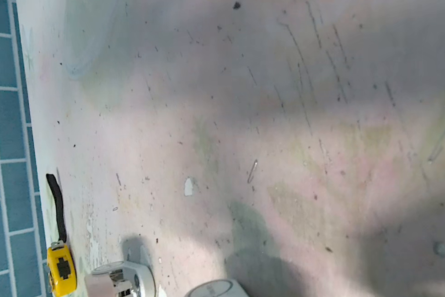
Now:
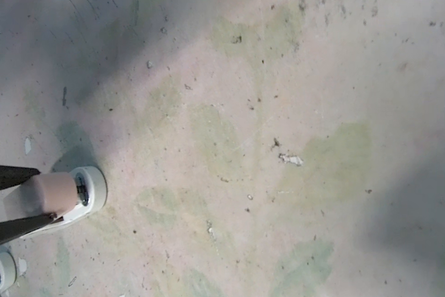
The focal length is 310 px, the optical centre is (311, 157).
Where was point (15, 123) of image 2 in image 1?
[177, 150]
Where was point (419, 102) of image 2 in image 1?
out of view
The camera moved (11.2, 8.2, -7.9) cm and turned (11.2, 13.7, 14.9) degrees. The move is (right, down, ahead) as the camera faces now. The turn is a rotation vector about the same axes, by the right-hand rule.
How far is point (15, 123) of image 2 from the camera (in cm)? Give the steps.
Match in image 1: (177, 150)
Lens distortion: small
Without the rotation = (177, 150) rotated by (-11.2, -13.7, -14.9) degrees = (84, 267)
Shift in y = 267 − 123 = 144 px
Pixels from centre = 267 − 157 = 110 px
Depth = (focal length × move down − pixels from centre × move ahead) ÷ shift = (310 × 8.2 − 110 × (-7.9)) ÷ 144 = (2542 − (-869)) ÷ 144 = 3411 ÷ 144 = 23.7 cm
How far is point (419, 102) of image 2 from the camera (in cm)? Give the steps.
Match in image 1: out of view, so can't triangulate
Depth by eye ≈ 11.1 cm
